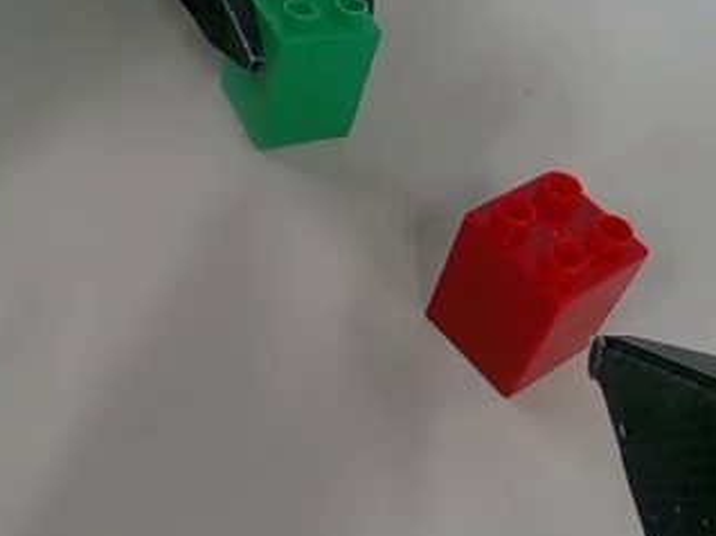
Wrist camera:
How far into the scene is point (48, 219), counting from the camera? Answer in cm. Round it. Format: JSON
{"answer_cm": 24}
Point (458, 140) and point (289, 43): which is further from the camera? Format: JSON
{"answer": "point (458, 140)"}
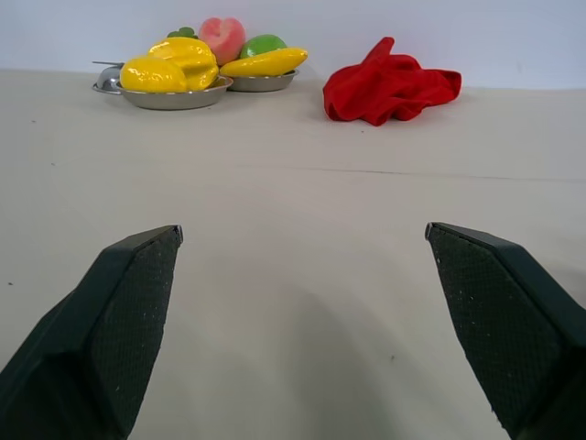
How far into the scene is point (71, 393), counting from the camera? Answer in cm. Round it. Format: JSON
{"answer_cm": 6}
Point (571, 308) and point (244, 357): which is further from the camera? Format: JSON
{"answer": "point (244, 357)"}
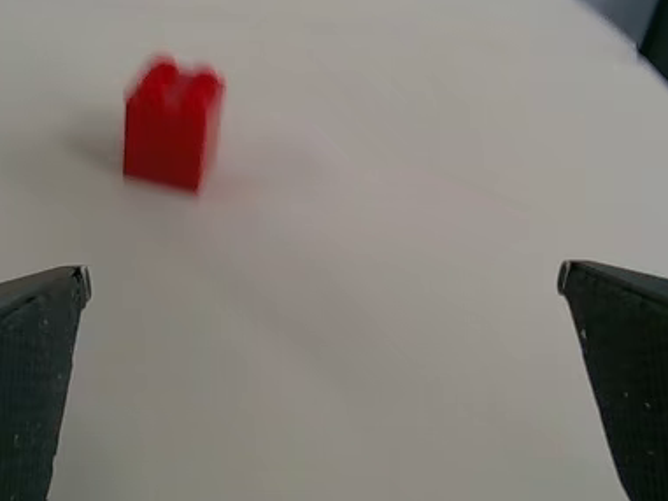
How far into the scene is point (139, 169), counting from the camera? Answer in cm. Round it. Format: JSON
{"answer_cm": 24}
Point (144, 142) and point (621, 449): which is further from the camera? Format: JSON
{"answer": "point (144, 142)"}
